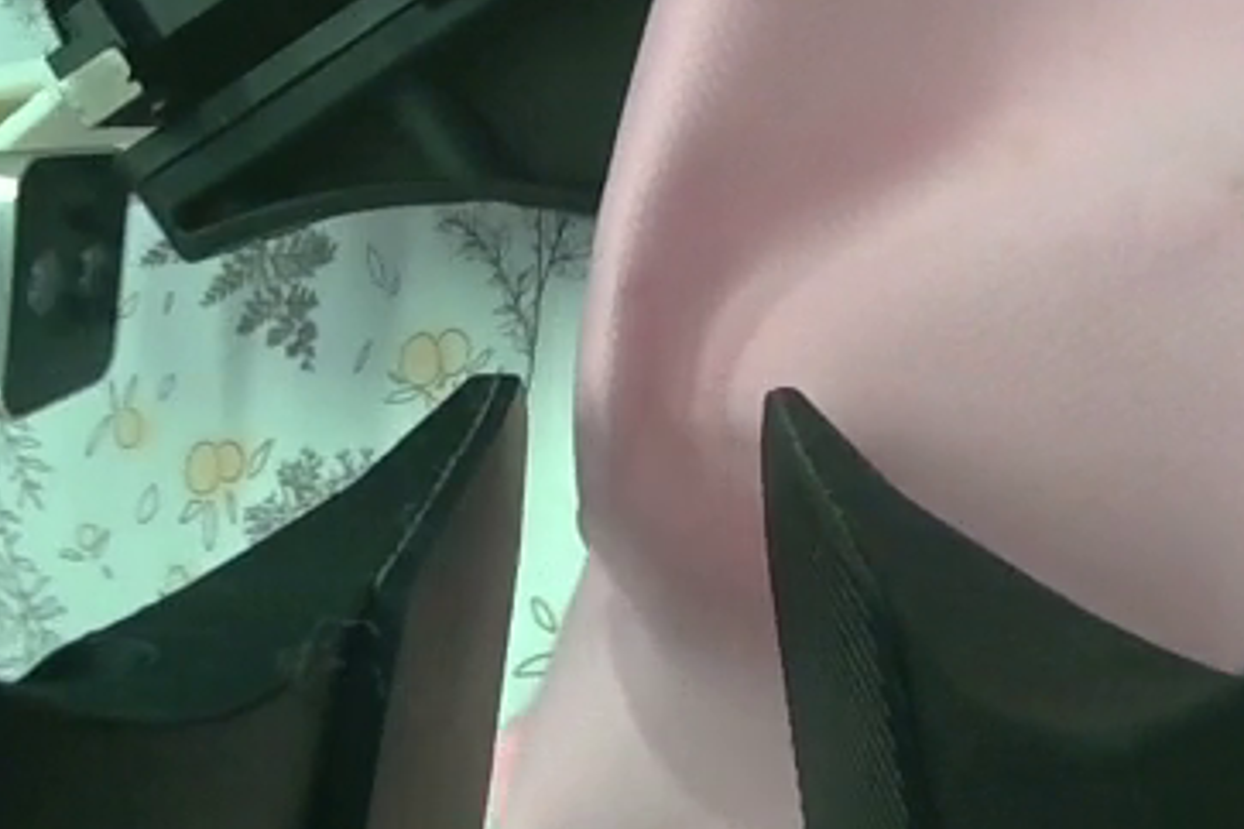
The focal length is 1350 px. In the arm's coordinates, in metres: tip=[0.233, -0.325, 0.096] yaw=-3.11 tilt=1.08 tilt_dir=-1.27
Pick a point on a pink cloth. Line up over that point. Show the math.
Pink cloth: pixel (1201, 97)
Where the gripper would land: (724, 414)
Offset right in the image ~ 0.056 m
Offset up in the image ~ 0.045 m
Image right, in the arm's axes = (cos(yaw), sin(yaw)) = (cos(-3.11), sin(-3.11)) = (-1.000, -0.032)
Image up, in the arm's axes = (-sin(yaw), cos(yaw)) = (0.032, -1.000)
Move = offset right * image right + offset up * image up = 0.056 * (-1.000, -0.032) + 0.045 * (0.032, -1.000) = (-0.055, -0.047) m
New position = tip + move = (0.233, -0.325) + (-0.055, -0.047) = (0.178, -0.372) m
Length of the move = sqrt((-0.055)**2 + (-0.047)**2) = 0.072 m
Lined up already (within 0.02 m)? 0.072 >= 0.02, so no
